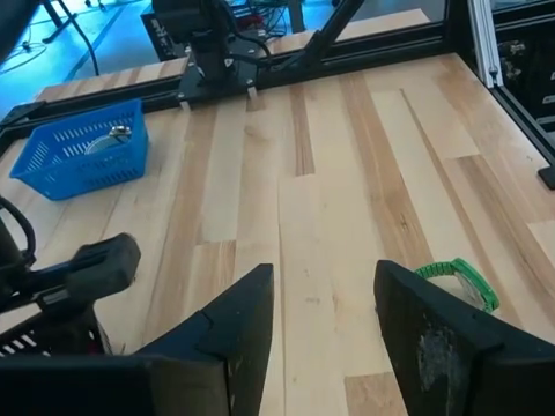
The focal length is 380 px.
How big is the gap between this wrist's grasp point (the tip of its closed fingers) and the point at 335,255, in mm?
234

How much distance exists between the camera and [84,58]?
129.19 inches

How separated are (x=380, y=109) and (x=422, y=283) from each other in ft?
1.421

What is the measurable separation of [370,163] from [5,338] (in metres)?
0.365

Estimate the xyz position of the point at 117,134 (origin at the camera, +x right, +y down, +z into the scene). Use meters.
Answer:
(-0.213, -0.098, 0.509)

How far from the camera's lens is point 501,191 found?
0.348 m

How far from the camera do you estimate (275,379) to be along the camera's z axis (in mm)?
275

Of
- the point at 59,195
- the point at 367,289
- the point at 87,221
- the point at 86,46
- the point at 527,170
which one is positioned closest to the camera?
the point at 367,289

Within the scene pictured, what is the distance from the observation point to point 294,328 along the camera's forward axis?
0.981 feet

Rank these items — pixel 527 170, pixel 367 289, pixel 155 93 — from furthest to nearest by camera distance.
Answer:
1. pixel 155 93
2. pixel 527 170
3. pixel 367 289

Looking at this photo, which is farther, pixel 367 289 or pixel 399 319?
pixel 367 289

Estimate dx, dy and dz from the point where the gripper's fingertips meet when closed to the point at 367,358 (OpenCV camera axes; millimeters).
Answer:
(51, 90, 161)

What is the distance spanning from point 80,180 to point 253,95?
26.6 centimetres

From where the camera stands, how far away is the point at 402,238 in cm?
33.5

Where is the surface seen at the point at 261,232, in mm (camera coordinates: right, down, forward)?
(-15, 25, 379)

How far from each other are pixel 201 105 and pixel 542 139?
45.7cm

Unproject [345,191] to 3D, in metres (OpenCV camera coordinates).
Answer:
(0.072, -0.018, 0.394)

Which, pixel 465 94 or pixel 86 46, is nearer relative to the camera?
pixel 465 94

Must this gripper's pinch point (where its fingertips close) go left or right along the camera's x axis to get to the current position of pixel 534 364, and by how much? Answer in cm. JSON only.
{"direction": "right", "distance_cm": 1.7}

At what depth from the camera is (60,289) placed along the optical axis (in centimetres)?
22.6

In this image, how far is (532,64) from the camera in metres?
0.547

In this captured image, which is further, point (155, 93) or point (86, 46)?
point (86, 46)

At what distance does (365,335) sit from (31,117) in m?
0.667

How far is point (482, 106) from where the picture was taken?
442 mm

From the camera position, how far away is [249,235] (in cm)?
38.0

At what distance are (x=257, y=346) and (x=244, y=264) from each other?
27.9 cm

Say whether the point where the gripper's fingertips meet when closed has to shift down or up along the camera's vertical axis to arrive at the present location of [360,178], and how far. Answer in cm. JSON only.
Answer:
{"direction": "up", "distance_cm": 5.2}
